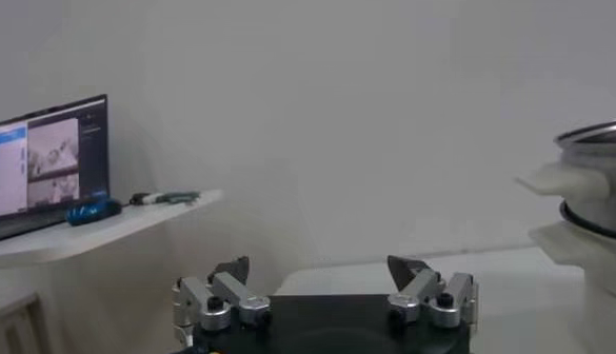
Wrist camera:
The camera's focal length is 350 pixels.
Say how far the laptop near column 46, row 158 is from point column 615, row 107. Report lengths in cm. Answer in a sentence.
I'd say 108 centimetres.
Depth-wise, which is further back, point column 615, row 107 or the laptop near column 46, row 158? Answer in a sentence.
It would be the laptop near column 46, row 158.
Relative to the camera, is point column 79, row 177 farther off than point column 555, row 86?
Yes
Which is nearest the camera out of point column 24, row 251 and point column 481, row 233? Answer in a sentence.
It's point column 24, row 251.
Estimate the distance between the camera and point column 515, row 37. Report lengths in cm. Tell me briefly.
60 centimetres or so.
